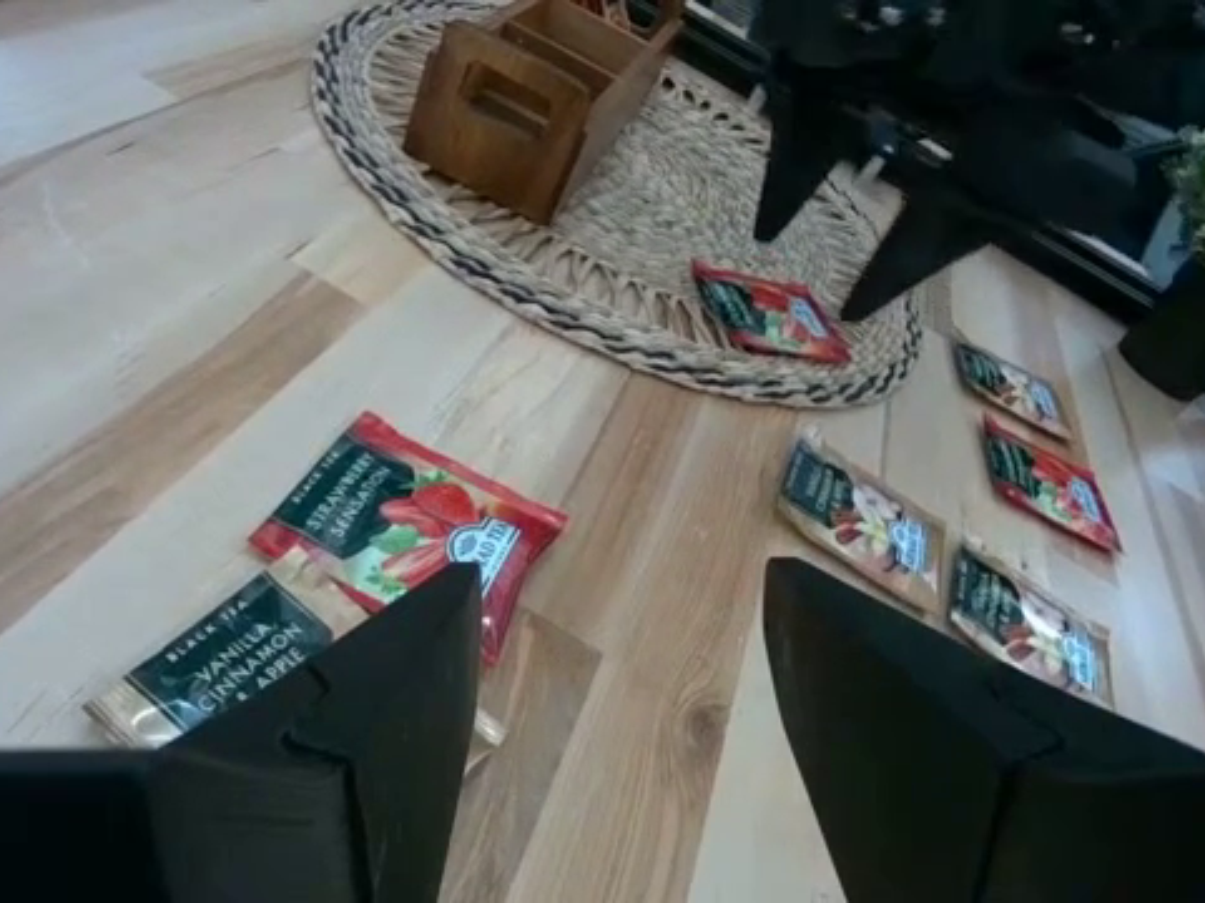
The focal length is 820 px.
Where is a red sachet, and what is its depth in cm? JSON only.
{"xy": [390, 512], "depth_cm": 24.8}
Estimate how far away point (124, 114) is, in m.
0.331
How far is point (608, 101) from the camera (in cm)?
39.9
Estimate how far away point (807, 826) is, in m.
0.236
